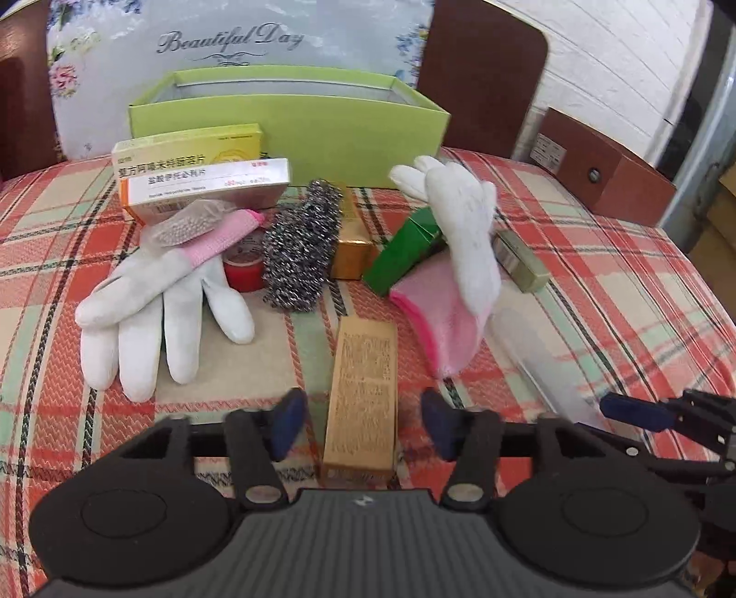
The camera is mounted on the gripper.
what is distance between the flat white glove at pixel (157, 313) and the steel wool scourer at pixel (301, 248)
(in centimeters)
~8.8 centimeters
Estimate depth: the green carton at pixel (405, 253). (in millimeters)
~202 millimeters
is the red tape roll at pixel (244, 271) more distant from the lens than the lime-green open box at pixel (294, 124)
nope
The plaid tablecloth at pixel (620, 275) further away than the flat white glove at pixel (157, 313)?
yep
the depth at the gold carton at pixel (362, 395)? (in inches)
~5.6 inches
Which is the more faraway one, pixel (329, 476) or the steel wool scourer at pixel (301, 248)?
the steel wool scourer at pixel (301, 248)
